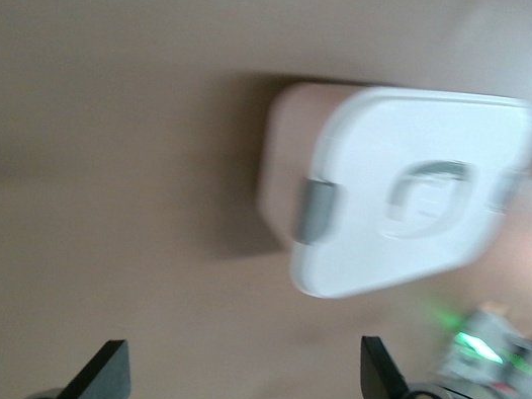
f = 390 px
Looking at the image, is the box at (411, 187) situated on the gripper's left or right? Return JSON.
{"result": "right"}

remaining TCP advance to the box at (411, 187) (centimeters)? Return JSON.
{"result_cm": 26.8}

